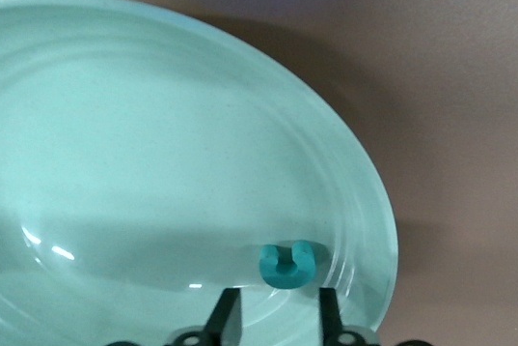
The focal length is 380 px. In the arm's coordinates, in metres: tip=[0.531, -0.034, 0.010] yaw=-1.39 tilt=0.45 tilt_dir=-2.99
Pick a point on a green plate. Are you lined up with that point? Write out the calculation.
Green plate: pixel (107, 125)
Going straight down, the gripper lands at: (279, 291)
Gap right in the image ~ -0.059 m
Gap up in the image ~ 0.083 m
Image right, in the arm's axes = (cos(yaw), sin(yaw)) = (cos(-1.39), sin(-1.39)) = (0.180, -0.984)
Image up, in the arm's axes = (-sin(yaw), cos(yaw)) = (0.984, 0.180)
Move = gap right * image right + gap up * image up = -0.059 * (0.180, -0.984) + 0.083 * (0.984, 0.180) = (0.071, 0.073) m
Target = tip + move = (0.531, -0.034) + (0.071, 0.073) = (0.602, 0.039) m
Length of the move = sqrt(0.071**2 + 0.073**2) = 0.102 m
Lined up (within 0.02 m)? 0.102 >= 0.02, so no
